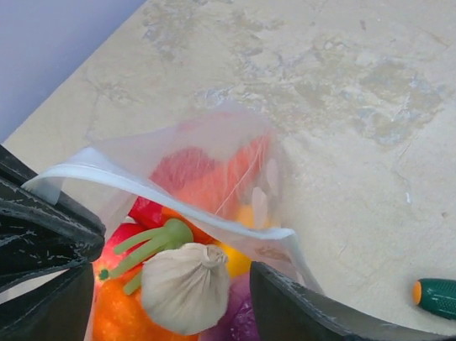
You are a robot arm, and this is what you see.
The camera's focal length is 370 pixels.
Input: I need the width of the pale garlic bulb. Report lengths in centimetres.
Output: 4.3 centimeters
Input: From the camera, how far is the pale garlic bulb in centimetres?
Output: 17.4 centimeters
